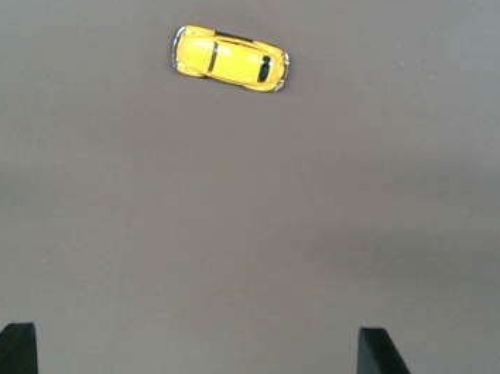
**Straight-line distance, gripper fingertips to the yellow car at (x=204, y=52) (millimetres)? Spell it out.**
Three hundred eighty-two millimetres.

